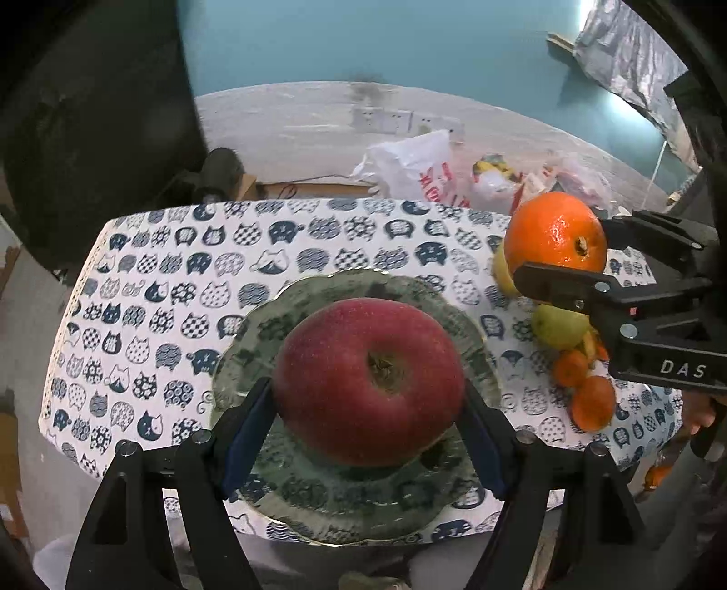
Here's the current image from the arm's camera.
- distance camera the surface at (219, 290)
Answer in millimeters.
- approximately 318 mm
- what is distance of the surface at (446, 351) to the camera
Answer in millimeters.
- approximately 92 mm
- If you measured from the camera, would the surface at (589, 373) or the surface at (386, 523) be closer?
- the surface at (386, 523)
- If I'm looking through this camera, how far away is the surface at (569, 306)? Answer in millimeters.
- approximately 100 mm
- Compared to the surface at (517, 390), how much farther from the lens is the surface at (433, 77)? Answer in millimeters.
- approximately 294 mm
